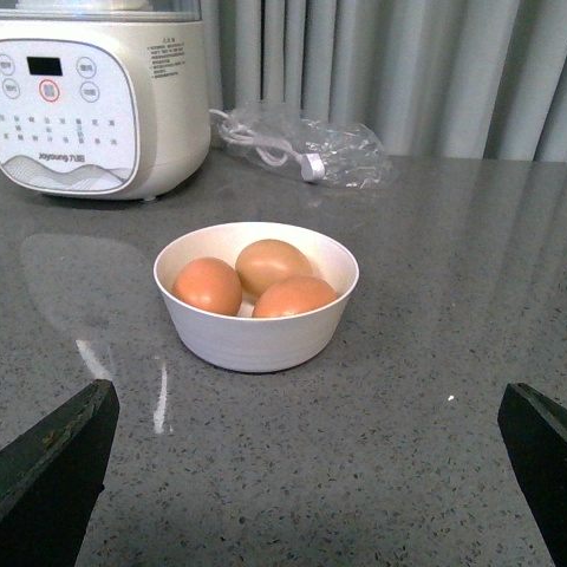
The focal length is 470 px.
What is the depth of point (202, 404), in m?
0.243
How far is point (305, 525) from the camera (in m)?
0.187
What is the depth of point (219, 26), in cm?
62.3
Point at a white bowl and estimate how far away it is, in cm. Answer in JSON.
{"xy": [241, 343], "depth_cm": 24.2}
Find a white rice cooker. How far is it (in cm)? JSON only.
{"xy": [91, 91], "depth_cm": 40.1}
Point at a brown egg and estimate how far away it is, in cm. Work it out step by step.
Position in the image: (207, 284)
Opposite edges: (179, 273), (242, 294)
Apparent span = sqrt((242 - 179)**2 + (294 - 273)**2) = 66 px
True span ~ 3.9 cm
Depth = focal length * true span / apparent span = 470 * 3.9 / 66 = 27.8 cm
